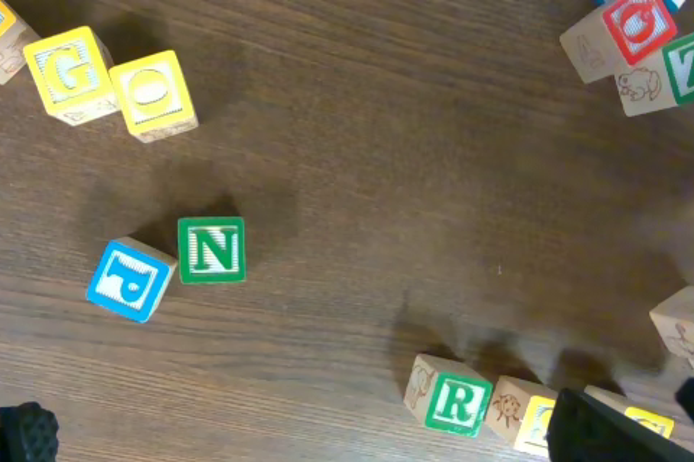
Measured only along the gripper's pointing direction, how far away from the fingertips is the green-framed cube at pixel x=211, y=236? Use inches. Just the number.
5.1
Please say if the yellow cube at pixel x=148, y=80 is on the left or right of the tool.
left
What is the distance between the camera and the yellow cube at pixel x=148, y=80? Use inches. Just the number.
8.1
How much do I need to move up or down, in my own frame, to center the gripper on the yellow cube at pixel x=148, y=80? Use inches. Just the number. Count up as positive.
+2.1
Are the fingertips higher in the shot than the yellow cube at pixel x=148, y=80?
no
